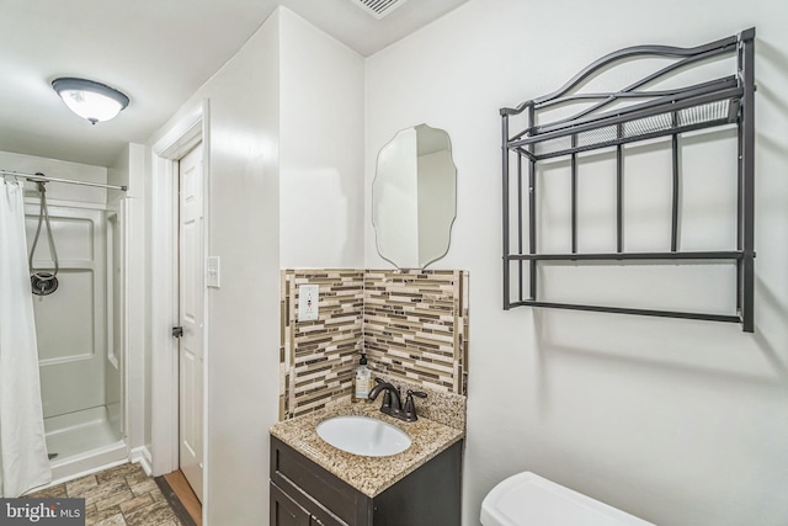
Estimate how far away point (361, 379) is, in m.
1.442
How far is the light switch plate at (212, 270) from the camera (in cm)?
164.4
